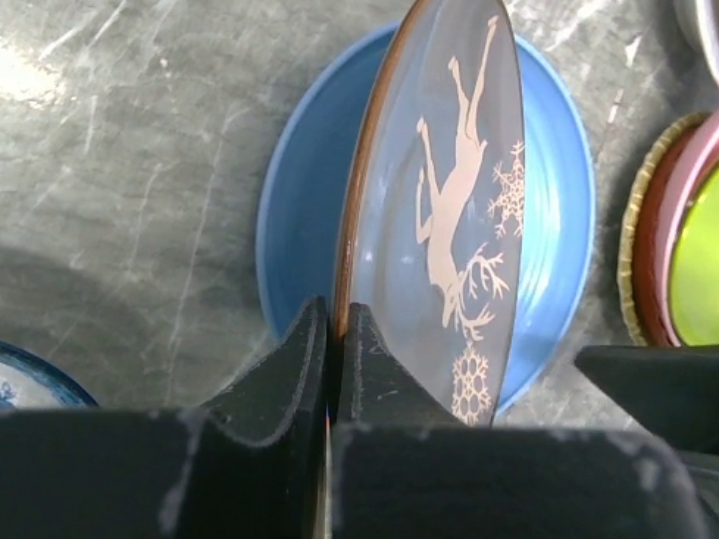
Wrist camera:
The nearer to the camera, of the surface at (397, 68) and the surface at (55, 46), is the surface at (397, 68).
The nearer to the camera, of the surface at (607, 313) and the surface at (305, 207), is the surface at (305, 207).
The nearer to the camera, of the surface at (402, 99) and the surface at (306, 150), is the surface at (402, 99).
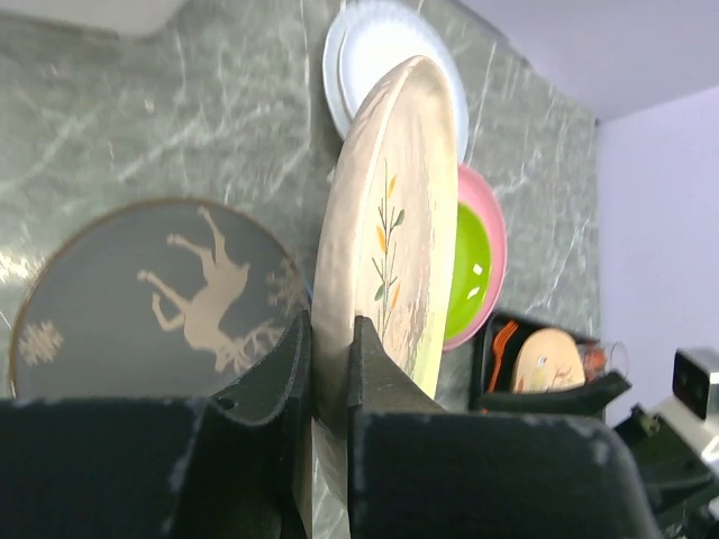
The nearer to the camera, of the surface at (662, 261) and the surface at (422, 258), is the surface at (422, 258).
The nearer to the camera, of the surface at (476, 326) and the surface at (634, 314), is the surface at (476, 326).
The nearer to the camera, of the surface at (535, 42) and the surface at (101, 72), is the surface at (101, 72).
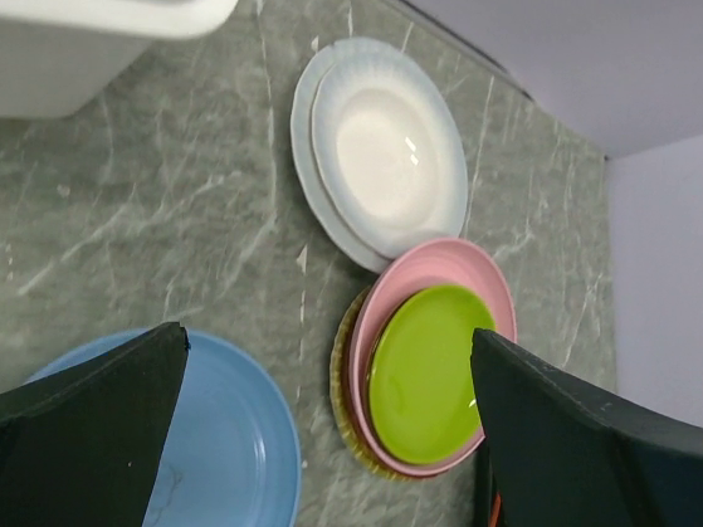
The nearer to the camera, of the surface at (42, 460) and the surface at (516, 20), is the surface at (42, 460).
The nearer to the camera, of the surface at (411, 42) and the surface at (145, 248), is the surface at (145, 248).
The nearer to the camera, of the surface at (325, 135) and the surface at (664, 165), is the surface at (325, 135).
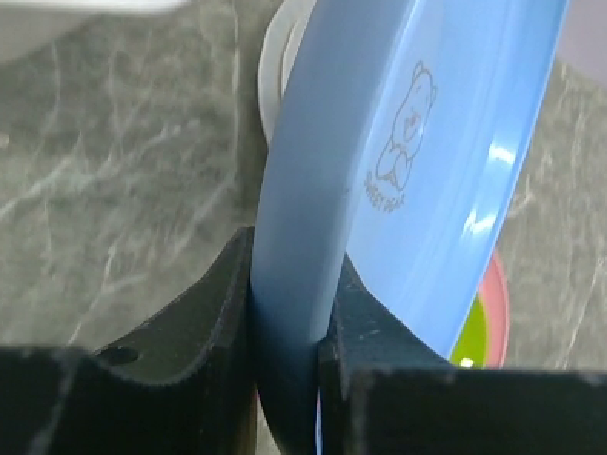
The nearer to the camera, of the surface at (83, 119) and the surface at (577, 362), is the surface at (83, 119).
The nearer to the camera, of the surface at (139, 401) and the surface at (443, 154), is the surface at (139, 401).
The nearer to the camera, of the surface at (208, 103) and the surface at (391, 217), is the surface at (391, 217).
